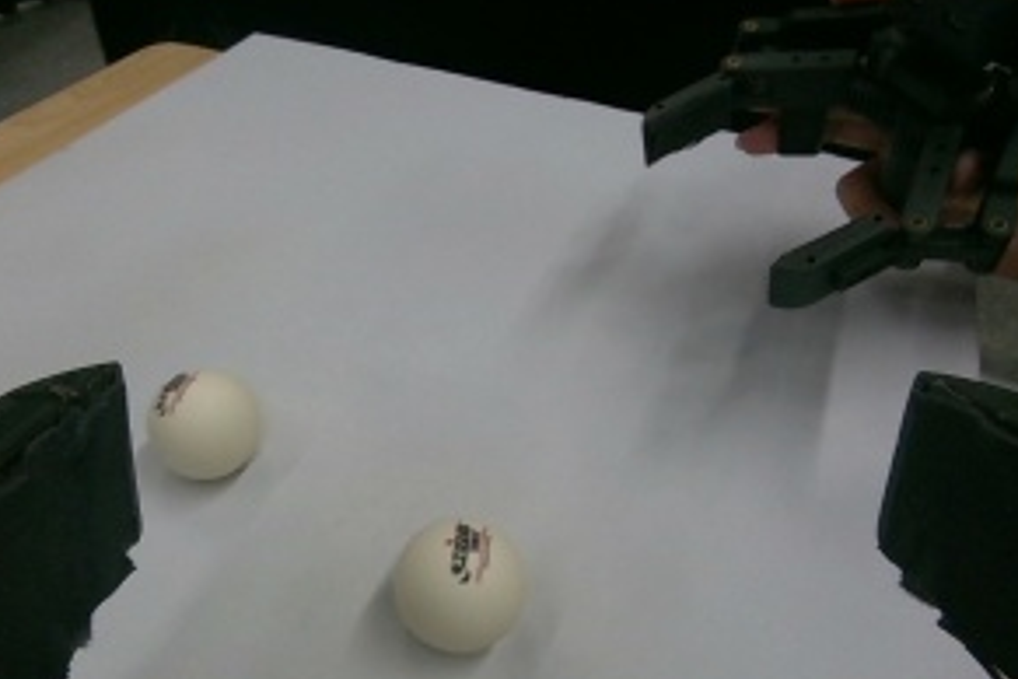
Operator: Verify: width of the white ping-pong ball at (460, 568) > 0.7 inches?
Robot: Yes.
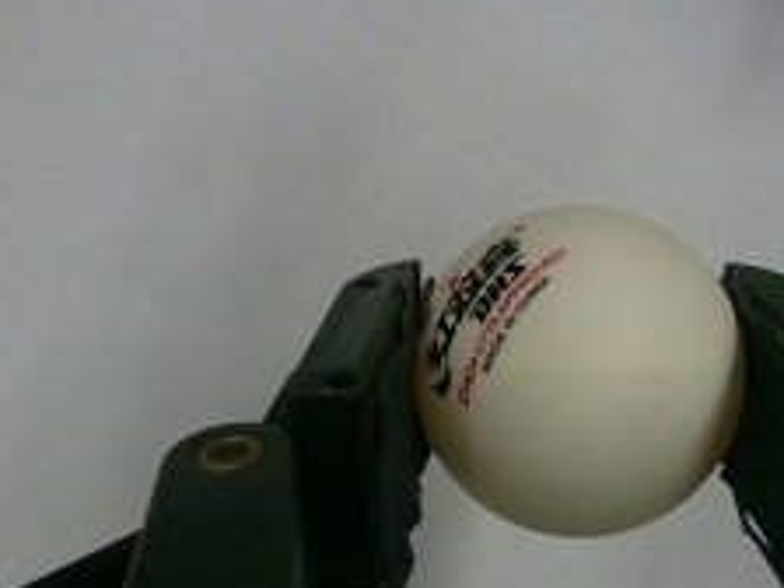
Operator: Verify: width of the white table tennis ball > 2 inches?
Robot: No.
